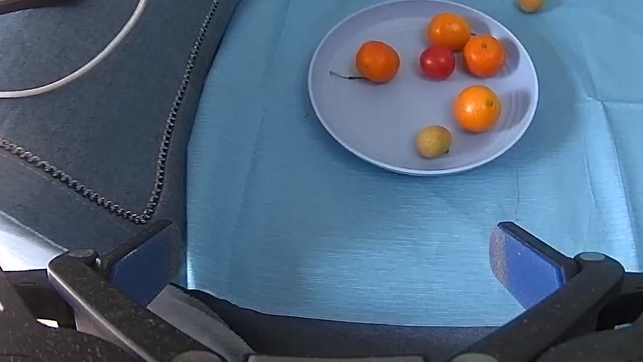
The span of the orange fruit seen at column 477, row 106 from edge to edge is 36 mm.
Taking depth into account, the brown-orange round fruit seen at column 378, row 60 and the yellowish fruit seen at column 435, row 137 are 87 mm apart.
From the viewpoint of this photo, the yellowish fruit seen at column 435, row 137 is 351 mm away.
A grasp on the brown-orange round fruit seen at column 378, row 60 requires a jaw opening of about 37 mm.
